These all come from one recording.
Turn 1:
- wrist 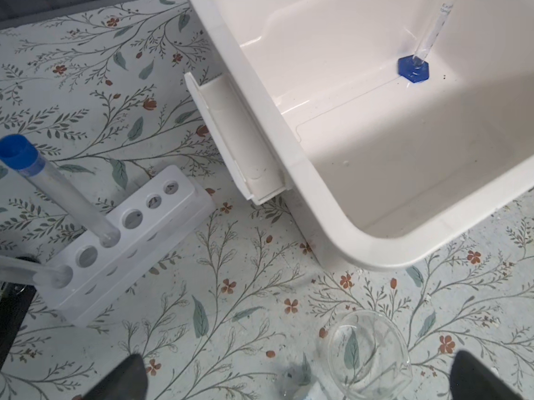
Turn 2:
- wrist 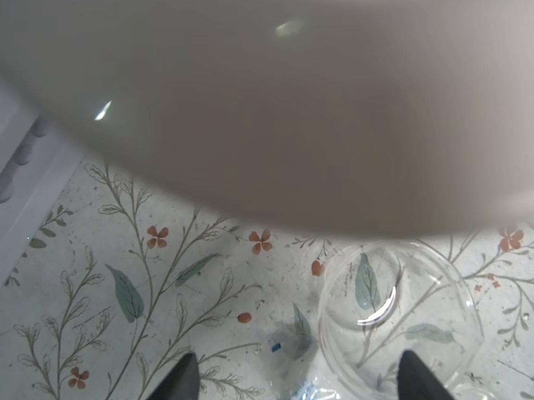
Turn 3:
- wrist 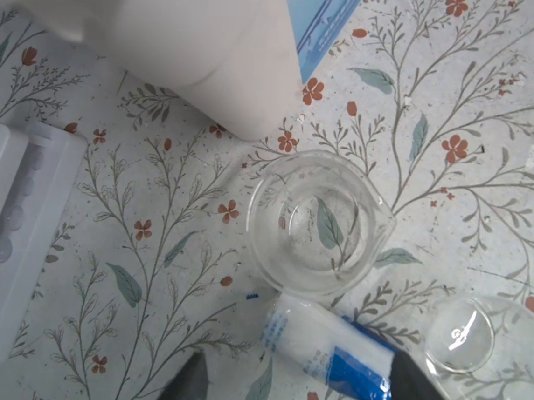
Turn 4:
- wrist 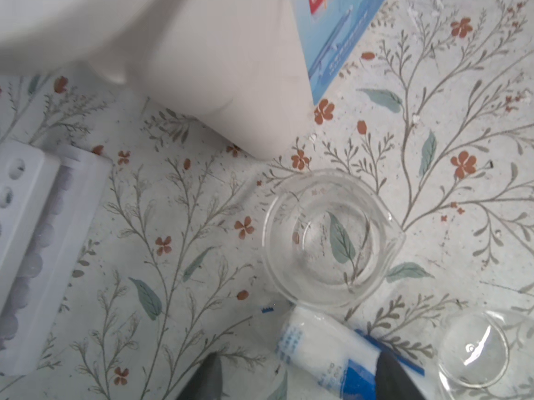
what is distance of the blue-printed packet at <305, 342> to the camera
168 mm
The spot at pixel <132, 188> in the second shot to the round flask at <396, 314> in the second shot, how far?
172 mm
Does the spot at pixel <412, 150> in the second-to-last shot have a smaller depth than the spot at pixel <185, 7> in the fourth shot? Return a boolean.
false
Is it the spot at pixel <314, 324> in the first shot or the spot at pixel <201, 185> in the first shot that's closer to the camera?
the spot at pixel <314, 324> in the first shot
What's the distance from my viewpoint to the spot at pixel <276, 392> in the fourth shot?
198 mm
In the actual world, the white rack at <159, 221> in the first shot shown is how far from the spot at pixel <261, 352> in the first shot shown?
141 mm
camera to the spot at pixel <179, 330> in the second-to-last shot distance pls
212 mm
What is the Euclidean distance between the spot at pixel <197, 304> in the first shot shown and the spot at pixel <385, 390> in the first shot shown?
182 mm
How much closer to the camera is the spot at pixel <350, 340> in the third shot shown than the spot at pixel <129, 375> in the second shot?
34 mm
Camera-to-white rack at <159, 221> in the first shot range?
284 mm
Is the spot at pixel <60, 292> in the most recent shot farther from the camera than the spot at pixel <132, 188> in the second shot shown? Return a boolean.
true
